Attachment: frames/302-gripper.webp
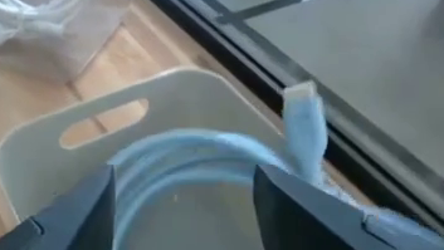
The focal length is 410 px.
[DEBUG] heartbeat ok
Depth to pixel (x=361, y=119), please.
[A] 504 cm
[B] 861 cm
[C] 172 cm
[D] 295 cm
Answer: C
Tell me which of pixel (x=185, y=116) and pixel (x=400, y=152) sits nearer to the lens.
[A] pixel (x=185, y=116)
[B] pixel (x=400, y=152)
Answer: A
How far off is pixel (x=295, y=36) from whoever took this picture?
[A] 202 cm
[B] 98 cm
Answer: A
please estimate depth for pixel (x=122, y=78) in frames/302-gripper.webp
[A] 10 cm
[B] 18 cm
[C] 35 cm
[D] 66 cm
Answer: C
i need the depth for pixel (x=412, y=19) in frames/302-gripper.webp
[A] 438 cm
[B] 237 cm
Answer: B
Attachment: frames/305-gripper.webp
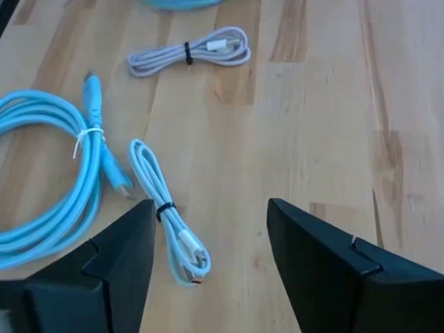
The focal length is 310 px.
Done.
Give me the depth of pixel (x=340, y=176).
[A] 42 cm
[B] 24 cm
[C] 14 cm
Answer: B
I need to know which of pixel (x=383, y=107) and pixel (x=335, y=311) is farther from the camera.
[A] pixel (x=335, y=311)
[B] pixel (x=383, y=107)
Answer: B
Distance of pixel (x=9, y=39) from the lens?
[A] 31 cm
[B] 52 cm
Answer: A
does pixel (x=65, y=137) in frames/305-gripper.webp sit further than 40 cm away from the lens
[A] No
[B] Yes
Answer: A
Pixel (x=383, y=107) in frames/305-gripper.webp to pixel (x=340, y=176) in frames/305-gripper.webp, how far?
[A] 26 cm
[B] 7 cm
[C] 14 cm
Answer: B
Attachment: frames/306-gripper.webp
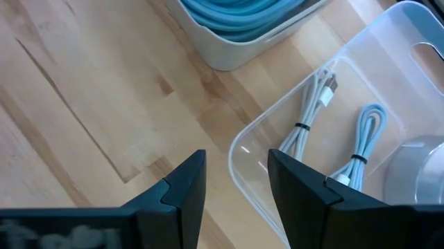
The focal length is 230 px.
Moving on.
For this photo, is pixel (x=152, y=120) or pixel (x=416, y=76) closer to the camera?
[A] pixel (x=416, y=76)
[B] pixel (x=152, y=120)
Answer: B
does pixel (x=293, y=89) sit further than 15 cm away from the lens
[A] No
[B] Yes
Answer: B
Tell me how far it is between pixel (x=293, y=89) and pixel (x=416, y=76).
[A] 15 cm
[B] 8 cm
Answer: A
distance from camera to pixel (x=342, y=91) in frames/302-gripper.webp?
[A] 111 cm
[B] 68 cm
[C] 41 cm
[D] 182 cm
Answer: D
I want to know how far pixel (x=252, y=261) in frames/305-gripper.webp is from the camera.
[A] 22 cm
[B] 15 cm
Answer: A
